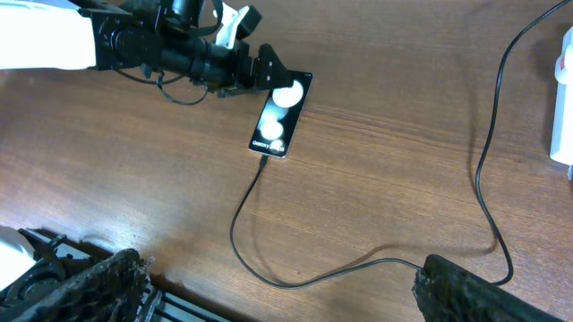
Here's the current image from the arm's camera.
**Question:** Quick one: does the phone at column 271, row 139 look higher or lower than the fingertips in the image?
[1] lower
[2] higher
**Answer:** 2

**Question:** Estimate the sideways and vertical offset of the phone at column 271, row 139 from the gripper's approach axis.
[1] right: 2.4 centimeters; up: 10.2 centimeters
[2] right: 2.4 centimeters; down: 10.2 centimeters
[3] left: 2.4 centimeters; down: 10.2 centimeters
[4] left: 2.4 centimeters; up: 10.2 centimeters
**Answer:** 3

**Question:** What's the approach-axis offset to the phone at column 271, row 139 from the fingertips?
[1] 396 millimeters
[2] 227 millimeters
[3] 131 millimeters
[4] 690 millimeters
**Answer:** 1

